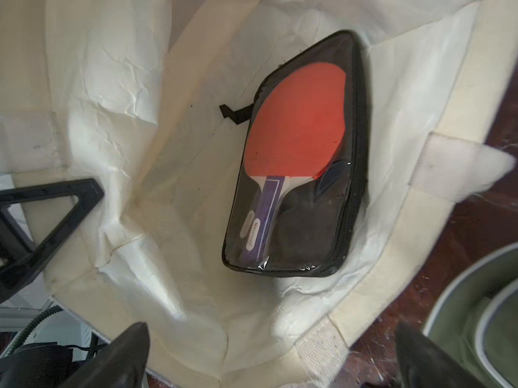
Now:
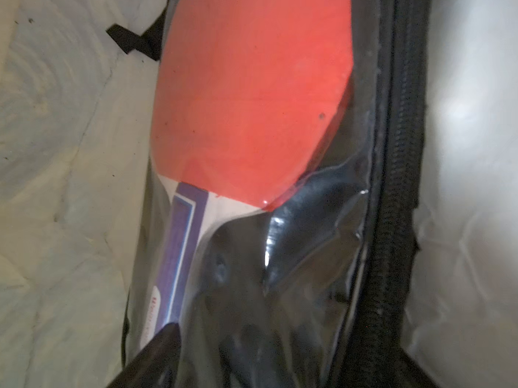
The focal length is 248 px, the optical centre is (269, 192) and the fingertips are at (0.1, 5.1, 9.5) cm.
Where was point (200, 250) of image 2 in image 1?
[281, 197]
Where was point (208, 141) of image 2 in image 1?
[283, 157]
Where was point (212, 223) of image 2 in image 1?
[288, 187]
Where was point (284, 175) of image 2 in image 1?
[321, 164]
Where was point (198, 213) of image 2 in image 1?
[280, 184]
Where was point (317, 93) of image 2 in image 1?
[332, 135]
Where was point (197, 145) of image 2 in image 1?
[277, 159]
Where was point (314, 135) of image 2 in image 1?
[332, 149]
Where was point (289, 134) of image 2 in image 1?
[321, 150]
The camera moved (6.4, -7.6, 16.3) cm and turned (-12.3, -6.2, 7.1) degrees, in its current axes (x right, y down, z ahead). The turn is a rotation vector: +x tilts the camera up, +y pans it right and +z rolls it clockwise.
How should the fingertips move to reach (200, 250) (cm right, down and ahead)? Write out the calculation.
Match in image 1: (281, 197)
Lens distortion: small
Without the rotation = (281, 197) rotated by (12.3, 6.2, -7.1) degrees = (306, 140)
Shift in y = 140 − 250 = -110 px
Pixels from centre = 140 − 192 = -52 px
Depth = (focal length × move down − pixels from centre × move ahead) / shift = (248 × (-7.6) − (-52) × 16.3) / (-110) = (-1884.8 − (-847.6)) / (-110) = -1037.2 / (-110) = 9.4 cm
Right of the camera ≈ -2.6 cm
Down from the camera ≈ 2.0 cm
From the fingertips = (right, down, depth) − fingertips = (-2.6, 2.0, 9.4) − (0.1, 5.1, 9.5) = (-2.7, -3.1, -0.1) cm
Between the fingers? no
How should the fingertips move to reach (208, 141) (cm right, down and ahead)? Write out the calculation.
Match in image 1: (283, 157)
Lens distortion: small
Without the rotation = (283, 157) rotated by (12.3, 6.2, -7.1) degrees = (304, 96)
Shift in x = 304 − 208 = 96 px
Pixels from centre = 304 − 269 = 35 px
Depth = (focal length × move right − pixels from centre × move ahead) / shift = (248 × 6.4 − 35 × 16.3) / 96 = (1587.2 − 570.5) / 96 = 1016.7 / 96 = 10.6 cm
Right of the camera ≈ -2.6 cm
Down from the camera ≈ -2.0 cm
From the fingertips = (right, down, depth) − fingertips = (-2.6, -2.0, 10.6) − (0.1, 5.1, 9.5) = (-2.7, -7.1, 1.1) cm
Between the fingers? no
